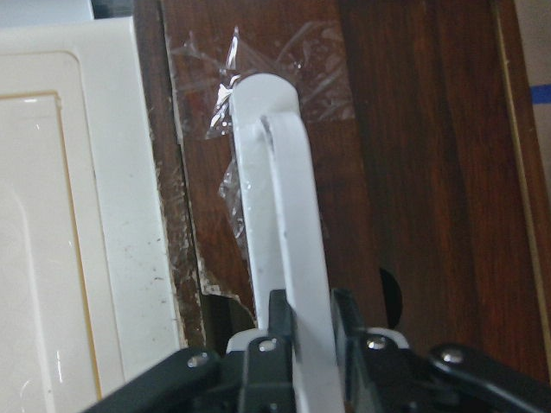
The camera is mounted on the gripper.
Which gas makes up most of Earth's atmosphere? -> Nitrogen
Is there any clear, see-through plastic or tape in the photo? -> Yes, there is crinkled clear plastic or tape near the top.
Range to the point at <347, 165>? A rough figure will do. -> 19 cm
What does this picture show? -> A black gripper is at a white handle-like piece in front of a dark reddish-brown wood surface with clear plastic or tape on it, beside a white panel.
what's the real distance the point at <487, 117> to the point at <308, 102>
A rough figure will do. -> 10 cm
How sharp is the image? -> The image is rather soft and slightly blurry, especially around the gripper at the bottom.
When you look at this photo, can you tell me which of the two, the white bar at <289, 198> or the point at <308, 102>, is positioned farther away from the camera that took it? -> the point at <308, 102>
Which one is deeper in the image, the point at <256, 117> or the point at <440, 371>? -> the point at <256, 117>
